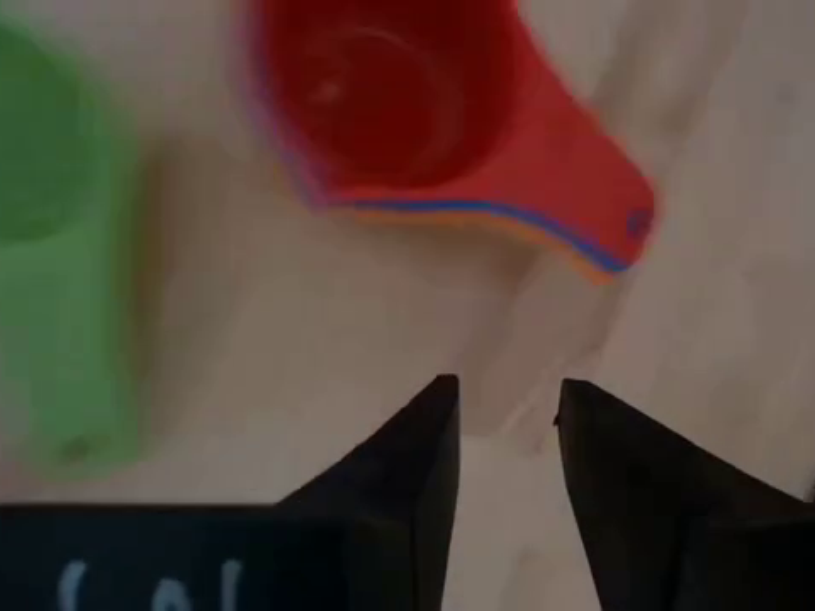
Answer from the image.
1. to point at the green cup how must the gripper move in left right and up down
Just 0.135 m left and 0.043 m up.
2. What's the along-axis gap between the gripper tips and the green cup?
It's 0.062 m.
